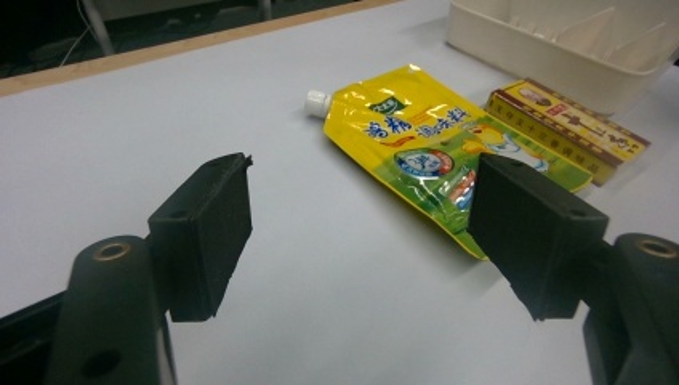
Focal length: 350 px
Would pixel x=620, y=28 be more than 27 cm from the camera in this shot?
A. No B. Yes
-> B.
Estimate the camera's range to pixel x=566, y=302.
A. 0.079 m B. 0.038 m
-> A.
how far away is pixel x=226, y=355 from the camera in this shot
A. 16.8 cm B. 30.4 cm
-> A.
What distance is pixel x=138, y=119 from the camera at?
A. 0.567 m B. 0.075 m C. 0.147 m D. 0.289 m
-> D.
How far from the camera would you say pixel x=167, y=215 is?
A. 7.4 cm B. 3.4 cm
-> A.
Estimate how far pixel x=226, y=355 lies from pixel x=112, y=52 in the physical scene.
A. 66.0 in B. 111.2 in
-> A.
